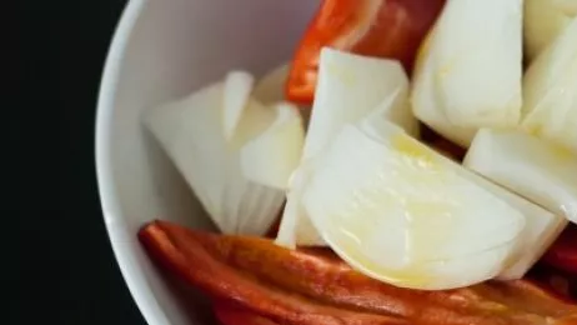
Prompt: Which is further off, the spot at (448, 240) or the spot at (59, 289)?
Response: the spot at (59, 289)

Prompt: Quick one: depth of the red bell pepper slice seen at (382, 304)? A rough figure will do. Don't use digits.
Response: thirty-six centimetres

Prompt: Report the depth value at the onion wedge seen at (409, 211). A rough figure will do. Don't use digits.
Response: thirty-four centimetres

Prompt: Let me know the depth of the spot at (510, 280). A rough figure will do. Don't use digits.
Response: thirty-six centimetres

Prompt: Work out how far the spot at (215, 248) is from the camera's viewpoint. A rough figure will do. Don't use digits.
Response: thirty-seven centimetres

